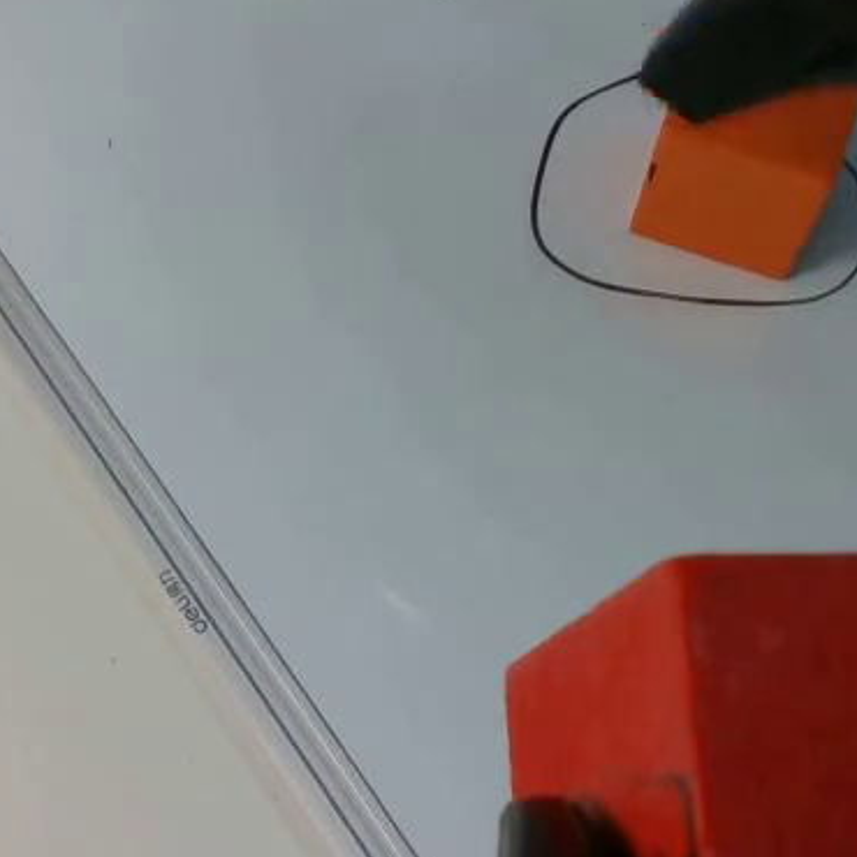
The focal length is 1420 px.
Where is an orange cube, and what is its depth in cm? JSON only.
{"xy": [740, 184], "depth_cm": 40.7}
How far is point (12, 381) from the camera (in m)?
0.426
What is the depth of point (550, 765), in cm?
13.4
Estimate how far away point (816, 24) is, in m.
0.299
